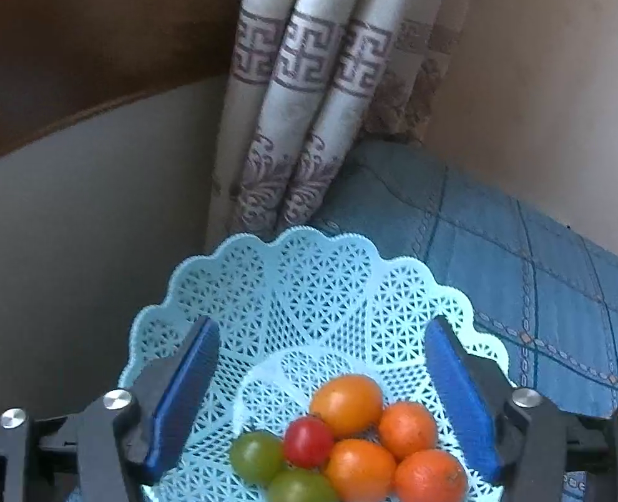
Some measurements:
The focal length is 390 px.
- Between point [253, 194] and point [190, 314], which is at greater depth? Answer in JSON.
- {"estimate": "point [253, 194]"}
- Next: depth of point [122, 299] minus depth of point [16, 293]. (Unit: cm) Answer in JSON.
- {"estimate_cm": 10.1}
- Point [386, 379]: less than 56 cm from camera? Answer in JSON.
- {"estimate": true}
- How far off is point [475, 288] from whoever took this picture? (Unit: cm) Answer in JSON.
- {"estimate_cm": 33.4}
